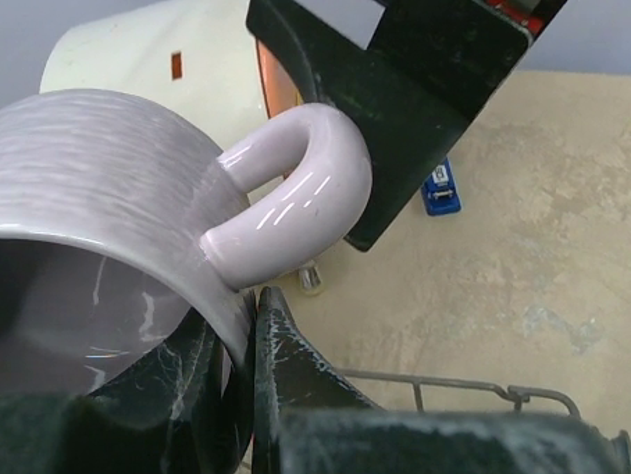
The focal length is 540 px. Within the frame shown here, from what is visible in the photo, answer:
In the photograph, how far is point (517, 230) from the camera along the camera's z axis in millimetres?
512

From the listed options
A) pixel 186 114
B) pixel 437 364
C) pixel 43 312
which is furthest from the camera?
pixel 437 364

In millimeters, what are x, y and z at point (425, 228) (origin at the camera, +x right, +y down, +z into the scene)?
(106, -9, 534)

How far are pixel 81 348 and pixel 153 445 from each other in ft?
0.43

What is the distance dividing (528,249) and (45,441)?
0.51 metres

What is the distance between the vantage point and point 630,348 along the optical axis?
423 millimetres

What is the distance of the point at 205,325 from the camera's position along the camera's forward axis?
0.11 m

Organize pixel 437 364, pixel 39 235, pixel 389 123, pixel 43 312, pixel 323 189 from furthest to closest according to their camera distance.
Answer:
pixel 437 364
pixel 389 123
pixel 43 312
pixel 323 189
pixel 39 235

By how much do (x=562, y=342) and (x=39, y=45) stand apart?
20.05 inches

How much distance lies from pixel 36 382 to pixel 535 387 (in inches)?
14.43

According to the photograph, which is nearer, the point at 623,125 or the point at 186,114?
the point at 186,114

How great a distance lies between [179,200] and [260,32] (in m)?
0.13

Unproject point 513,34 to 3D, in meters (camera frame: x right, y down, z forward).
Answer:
(0.059, -0.061, 0.164)

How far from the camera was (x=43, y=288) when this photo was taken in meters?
0.16

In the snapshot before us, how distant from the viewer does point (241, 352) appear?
0.359ft

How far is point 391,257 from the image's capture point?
51.8cm

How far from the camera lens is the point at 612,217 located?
19.79 inches

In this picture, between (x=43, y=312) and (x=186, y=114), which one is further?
(x=186, y=114)

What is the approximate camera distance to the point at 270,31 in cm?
21.2

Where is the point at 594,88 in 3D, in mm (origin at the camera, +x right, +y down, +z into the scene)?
(313, -168, 622)

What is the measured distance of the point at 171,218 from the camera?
4.22 inches

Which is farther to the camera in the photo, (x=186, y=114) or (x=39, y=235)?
(x=186, y=114)
